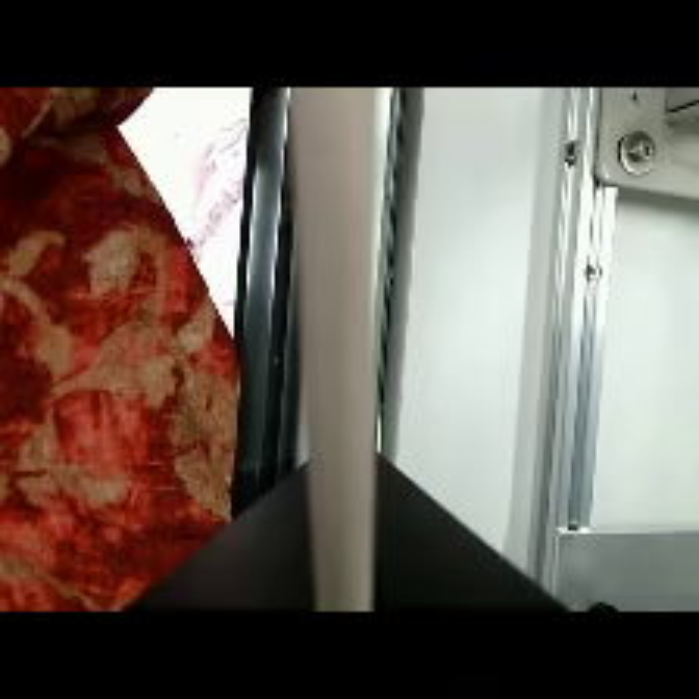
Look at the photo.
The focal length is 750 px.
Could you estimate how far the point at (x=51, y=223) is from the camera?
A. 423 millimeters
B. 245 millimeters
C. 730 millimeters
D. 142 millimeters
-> B. 245 millimeters
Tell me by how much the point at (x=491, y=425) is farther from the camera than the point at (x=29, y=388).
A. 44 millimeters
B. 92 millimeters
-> B. 92 millimeters
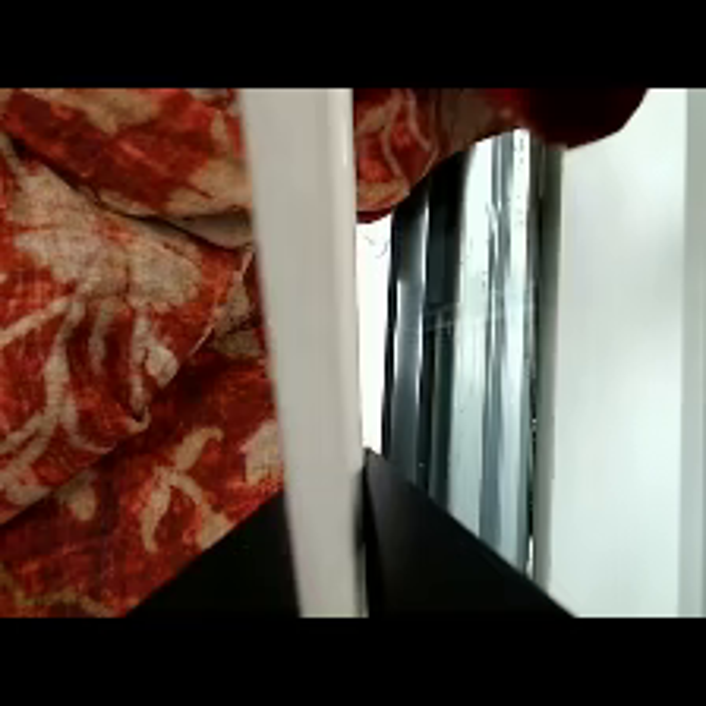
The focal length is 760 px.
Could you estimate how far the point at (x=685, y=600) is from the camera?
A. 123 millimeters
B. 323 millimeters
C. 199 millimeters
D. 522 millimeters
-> B. 323 millimeters
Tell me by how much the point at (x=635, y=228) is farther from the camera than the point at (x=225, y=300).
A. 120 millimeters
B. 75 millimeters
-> B. 75 millimeters
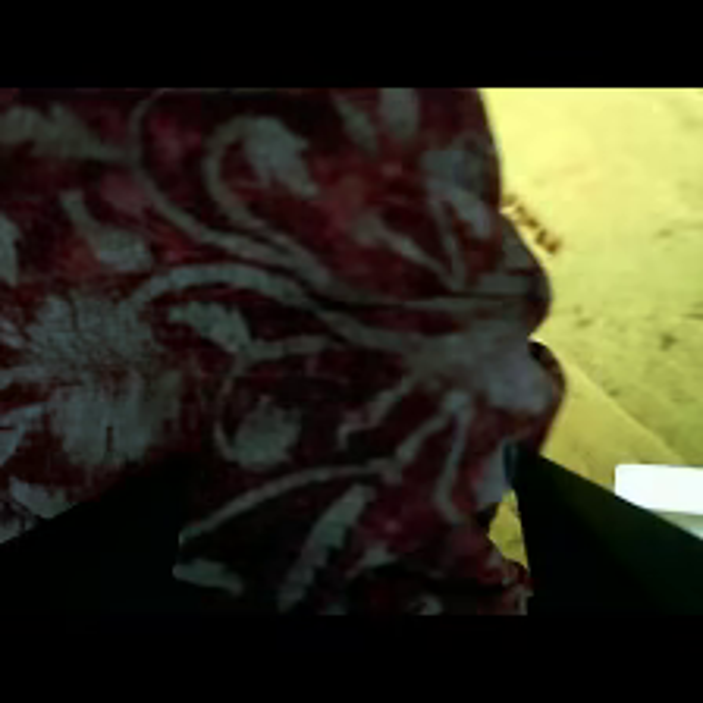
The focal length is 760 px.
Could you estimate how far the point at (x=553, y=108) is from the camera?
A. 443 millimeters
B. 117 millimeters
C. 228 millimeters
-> C. 228 millimeters
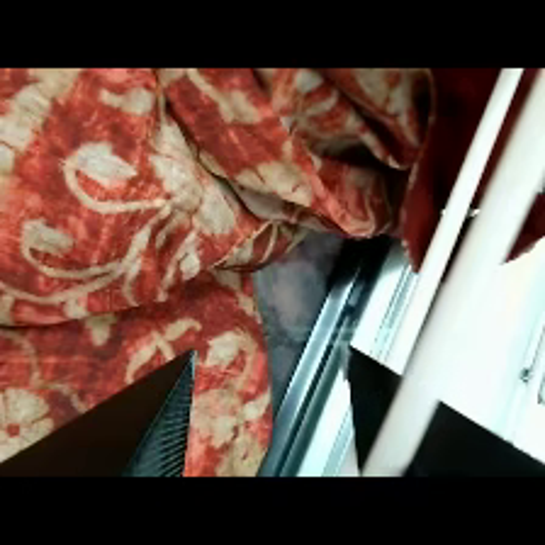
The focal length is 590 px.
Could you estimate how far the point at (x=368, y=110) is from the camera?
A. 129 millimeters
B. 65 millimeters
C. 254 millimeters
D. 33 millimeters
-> C. 254 millimeters
